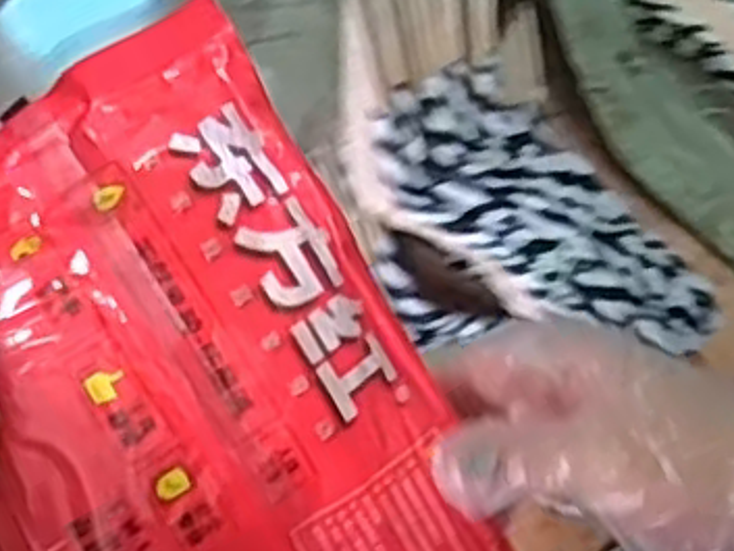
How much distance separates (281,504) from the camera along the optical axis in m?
0.362

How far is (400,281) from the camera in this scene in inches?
28.49

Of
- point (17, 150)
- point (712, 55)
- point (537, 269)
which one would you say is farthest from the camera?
point (712, 55)

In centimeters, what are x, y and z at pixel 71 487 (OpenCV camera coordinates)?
(-8.7, 6.2, 34.8)

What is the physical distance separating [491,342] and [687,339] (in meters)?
0.399

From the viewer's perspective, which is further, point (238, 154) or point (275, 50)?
point (275, 50)

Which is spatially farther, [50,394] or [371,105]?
[371,105]

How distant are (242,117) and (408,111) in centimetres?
33.9

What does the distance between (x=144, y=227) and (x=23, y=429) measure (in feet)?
0.227

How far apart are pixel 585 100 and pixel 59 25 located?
1.336 ft

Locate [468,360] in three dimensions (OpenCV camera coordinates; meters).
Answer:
(0.035, 0.029, 0.393)

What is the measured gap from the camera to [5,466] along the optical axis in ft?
1.137

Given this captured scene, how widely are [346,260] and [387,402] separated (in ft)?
0.160

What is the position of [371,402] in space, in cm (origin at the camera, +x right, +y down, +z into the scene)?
(0.2, 4.0, 36.9)

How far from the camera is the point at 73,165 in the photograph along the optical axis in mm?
342

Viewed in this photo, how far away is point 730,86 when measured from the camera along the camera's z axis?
86.5cm

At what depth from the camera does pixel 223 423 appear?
0.351 metres

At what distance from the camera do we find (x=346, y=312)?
1.176 feet

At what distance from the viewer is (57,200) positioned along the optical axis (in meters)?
0.344

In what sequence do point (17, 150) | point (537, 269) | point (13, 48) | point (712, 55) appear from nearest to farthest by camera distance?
1. point (17, 150)
2. point (13, 48)
3. point (537, 269)
4. point (712, 55)

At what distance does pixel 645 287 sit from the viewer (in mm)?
711

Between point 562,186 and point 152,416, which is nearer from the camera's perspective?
point 152,416

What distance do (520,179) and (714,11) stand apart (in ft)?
0.954
